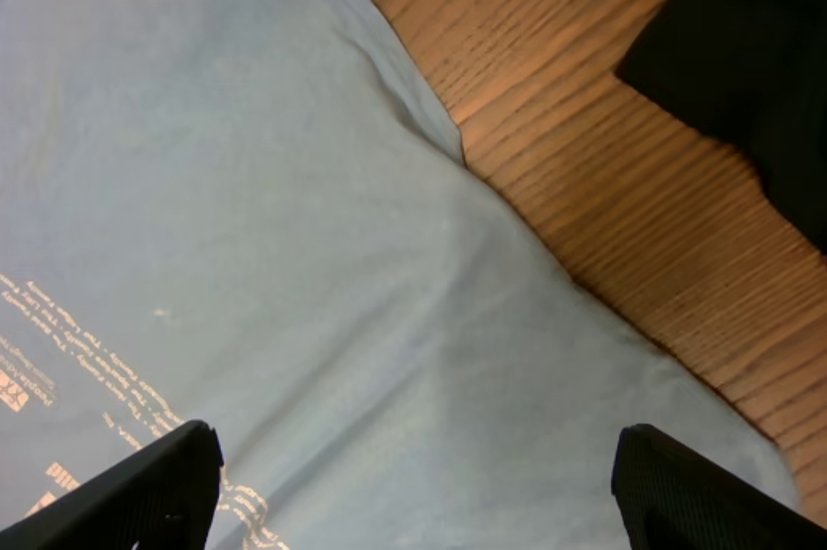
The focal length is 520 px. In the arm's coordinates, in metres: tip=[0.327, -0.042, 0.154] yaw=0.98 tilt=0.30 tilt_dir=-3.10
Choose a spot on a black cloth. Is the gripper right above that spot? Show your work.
Black cloth: pixel (781, 59)
Spot straight below the gripper: (478, 272)
Error right in the image: about 0.116 m
Error up in the image: about 0.093 m
Image right, in the arm's axes = (cos(yaw), sin(yaw)) = (cos(0.98), sin(0.98)) = (0.557, 0.830)
Image up, in the arm's axes = (-sin(yaw), cos(yaw)) = (-0.830, 0.557)
Move = error right * image right + error up * image up = 0.116 * (0.557, 0.830) + 0.093 * (-0.830, 0.557) = (-0.013, 0.148) m
New position = tip + move = (0.327, -0.042) + (-0.013, 0.148) = (0.314, 0.106) m
Distance to move = sqrt((-0.013)^2 + 0.148^2) = 0.149 m
Lined up (within 0.02 m)? 0.149 >= 0.02, so no
